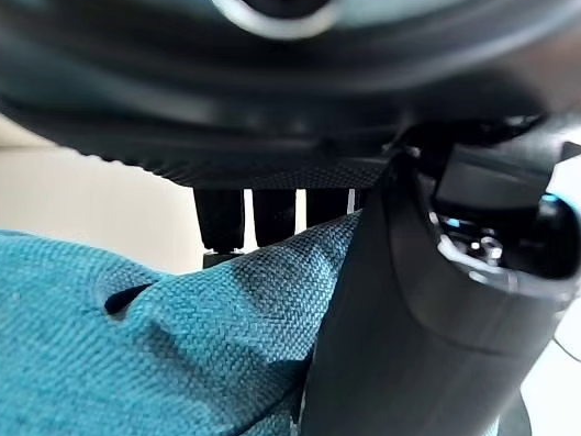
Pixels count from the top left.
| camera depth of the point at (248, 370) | 8 centimetres |
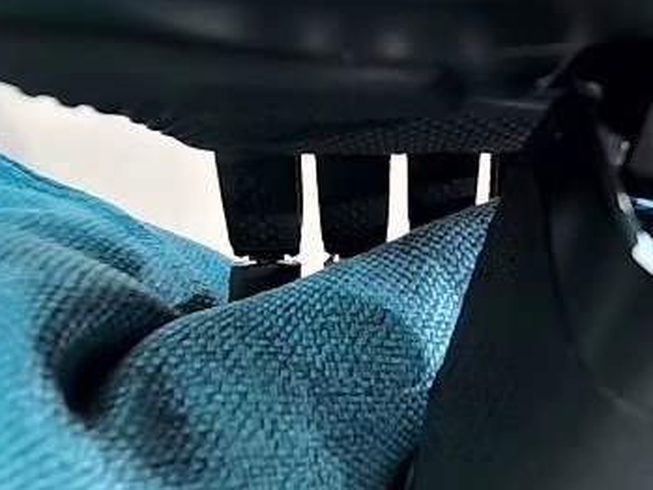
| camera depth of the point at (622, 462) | 7 centimetres |
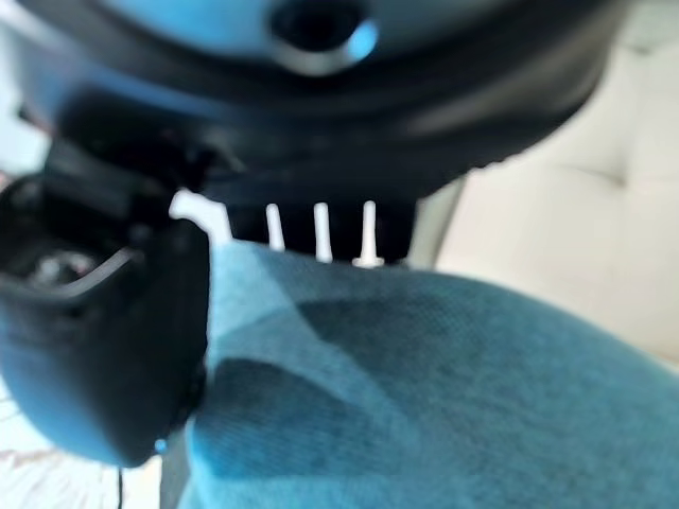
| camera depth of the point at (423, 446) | 8 centimetres |
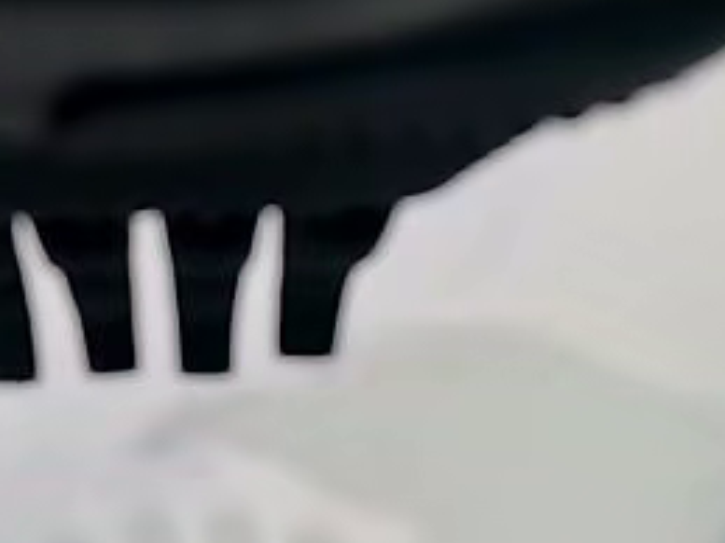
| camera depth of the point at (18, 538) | 21 centimetres |
